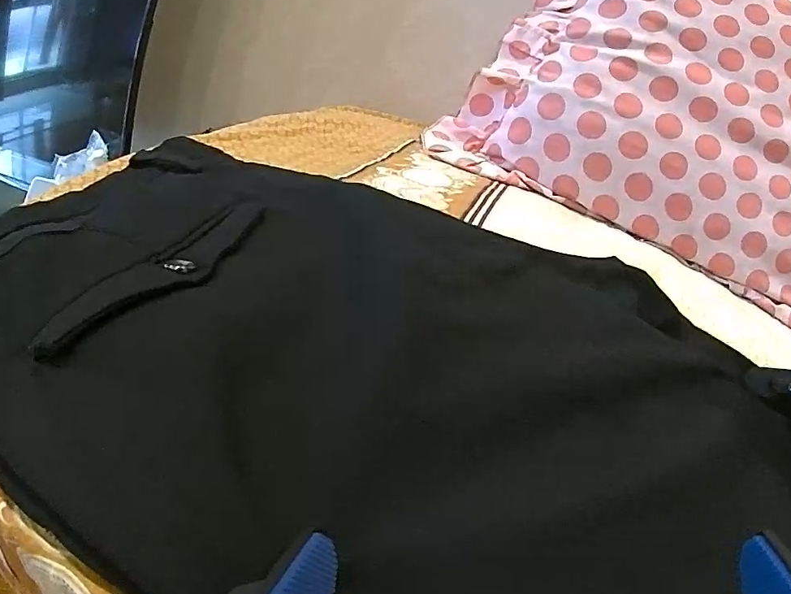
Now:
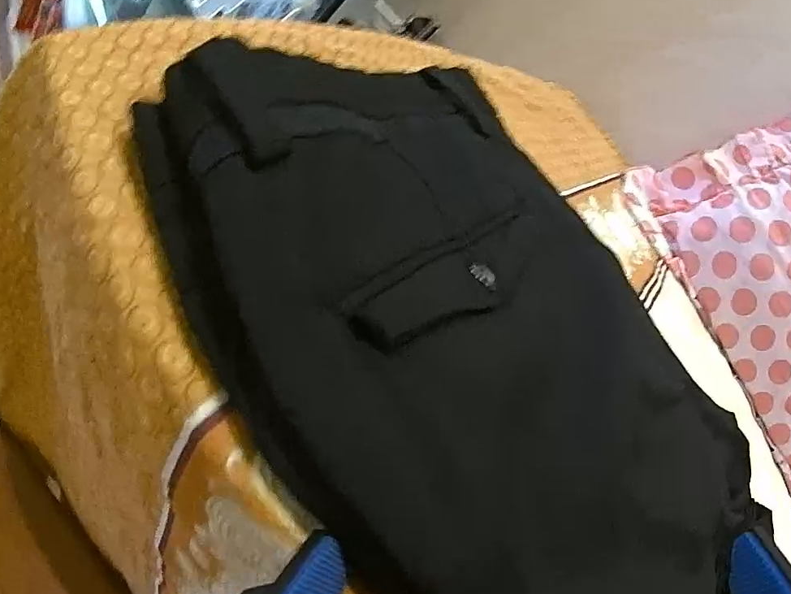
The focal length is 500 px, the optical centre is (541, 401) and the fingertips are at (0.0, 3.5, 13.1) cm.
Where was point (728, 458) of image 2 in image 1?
[633, 299]
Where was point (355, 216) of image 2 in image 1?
[40, 284]
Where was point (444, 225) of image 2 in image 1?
[140, 250]
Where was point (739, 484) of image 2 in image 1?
[667, 319]
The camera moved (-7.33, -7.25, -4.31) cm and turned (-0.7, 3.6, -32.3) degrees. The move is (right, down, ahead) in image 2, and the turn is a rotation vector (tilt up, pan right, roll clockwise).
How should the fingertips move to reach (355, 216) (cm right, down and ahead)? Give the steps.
Match in image 1: (40, 284)
Lens distortion: too large to triangulate
Depth by eye ≈ 13.1 cm
Right of the camera ≈ -5.4 cm
Down from the camera ≈ -5.4 cm
Offset = (right, down, depth) - fingertips = (-5.4, -5.4, 13.1) - (0.0, 3.5, 13.1) = (-5.4, -8.9, 0.0) cm
Between the fingers? no
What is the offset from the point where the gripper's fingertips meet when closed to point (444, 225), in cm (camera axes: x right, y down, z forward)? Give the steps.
Match in image 1: (140, 250)
Lens distortion: too large to triangulate
Depth by eye ≈ 17.0 cm
Right of the camera ≈ -3.5 cm
Down from the camera ≈ -6.3 cm
Offset = (right, down, depth) - fingertips = (-3.5, -6.3, 17.0) - (0.0, 3.5, 13.1) = (-3.5, -9.8, 3.9) cm
Between the fingers? no
